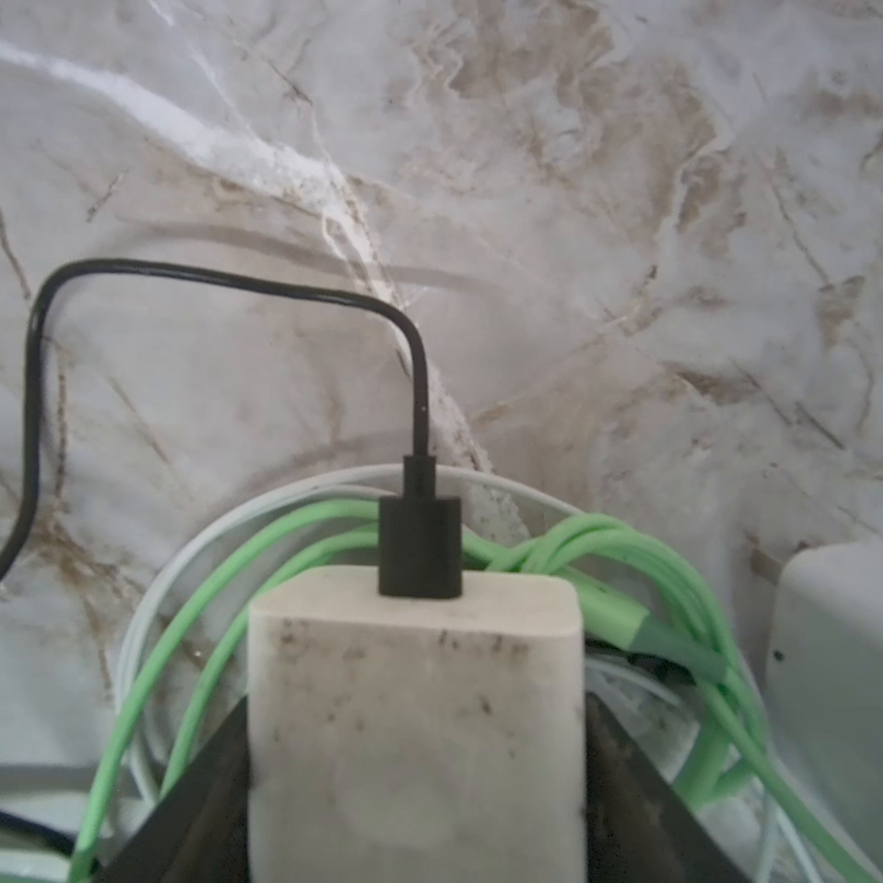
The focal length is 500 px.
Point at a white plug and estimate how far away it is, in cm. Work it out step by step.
Position in the image: (412, 686)
Edge pixels: (249, 724), (583, 724)
Apparent size = 583 - 249 = 334 px
True size ≈ 5.0 cm
Distance from the camera = focal length * true size / apparent size = 500 * 5.0 / 334 = 7.5 cm
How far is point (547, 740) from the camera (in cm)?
6.8
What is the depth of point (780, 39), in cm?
14.4
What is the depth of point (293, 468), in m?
0.117
